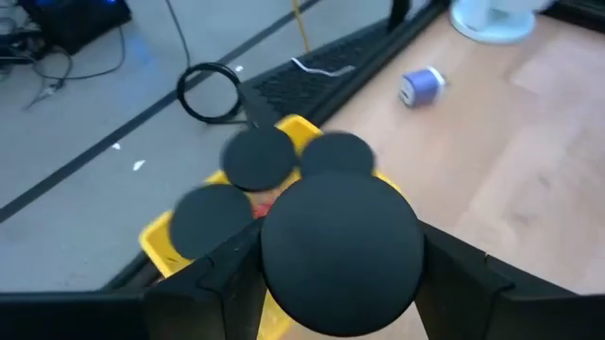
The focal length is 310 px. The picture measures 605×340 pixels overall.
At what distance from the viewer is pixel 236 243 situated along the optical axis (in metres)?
0.082

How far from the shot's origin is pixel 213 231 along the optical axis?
16.0 centimetres

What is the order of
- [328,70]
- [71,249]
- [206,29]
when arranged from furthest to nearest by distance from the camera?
[206,29] → [71,249] → [328,70]

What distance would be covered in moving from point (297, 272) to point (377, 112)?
0.278 metres

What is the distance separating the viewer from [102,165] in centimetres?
140.6

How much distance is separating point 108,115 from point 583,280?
1.860 metres

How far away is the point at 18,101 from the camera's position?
1.668 m

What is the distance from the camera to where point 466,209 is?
0.268 m

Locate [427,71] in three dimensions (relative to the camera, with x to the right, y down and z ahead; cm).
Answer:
(13.0, -10.8, 32.1)

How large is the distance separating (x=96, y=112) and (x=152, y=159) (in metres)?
0.497

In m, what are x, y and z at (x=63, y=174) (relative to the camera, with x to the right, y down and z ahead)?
(-1.111, 0.005, 1.397)

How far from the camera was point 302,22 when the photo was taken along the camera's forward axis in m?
1.850

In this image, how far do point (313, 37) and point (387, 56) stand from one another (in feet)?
5.074

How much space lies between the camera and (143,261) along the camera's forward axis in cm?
24.1

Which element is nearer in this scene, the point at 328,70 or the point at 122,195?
the point at 328,70

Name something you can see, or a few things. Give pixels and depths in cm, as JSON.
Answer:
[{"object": "black round cap", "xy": [341, 247], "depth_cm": 8.2}]

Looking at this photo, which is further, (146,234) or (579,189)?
(579,189)

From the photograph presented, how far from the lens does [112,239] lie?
47.53 inches
